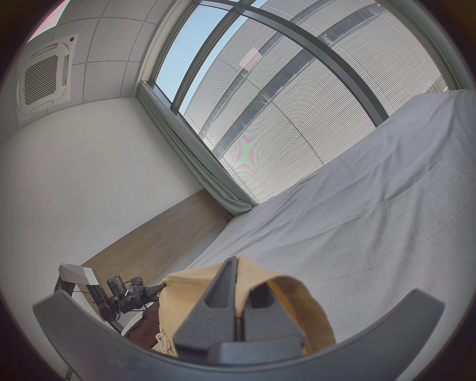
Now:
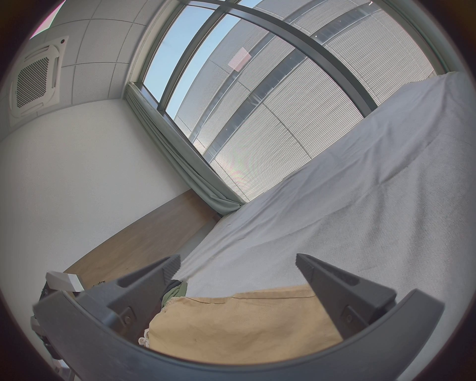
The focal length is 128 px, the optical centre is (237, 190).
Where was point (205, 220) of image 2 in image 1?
[217, 219]
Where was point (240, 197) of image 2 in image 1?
[252, 198]
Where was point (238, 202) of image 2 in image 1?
[250, 203]
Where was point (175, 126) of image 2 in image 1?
[188, 125]
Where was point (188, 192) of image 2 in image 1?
[201, 191]
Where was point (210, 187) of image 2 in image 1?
[223, 188]
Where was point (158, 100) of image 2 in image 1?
[170, 100]
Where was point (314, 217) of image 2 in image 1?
[328, 225]
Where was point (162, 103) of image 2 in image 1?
[175, 102]
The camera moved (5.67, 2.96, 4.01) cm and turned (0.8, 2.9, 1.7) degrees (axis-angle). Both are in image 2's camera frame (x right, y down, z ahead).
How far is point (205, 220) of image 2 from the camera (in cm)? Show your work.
Match in image 1: (217, 219)
Lens distortion: small
Without the rotation = (217, 219) rotated by (-0.8, -2.9, -1.7) degrees = (211, 222)
Parallax in x = 211 - 205 = 6 px, too small to triangulate
Depth by eye ≈ 126.6 cm
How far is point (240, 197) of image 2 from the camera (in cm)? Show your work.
Match in image 1: (252, 198)
Lens distortion: small
Without the rotation = (252, 198) rotated by (-0.8, -2.9, -1.7) degrees = (246, 199)
Parallax in x = 246 - 240 = 6 px, too small to triangulate
Depth by eye ≈ 126.5 cm
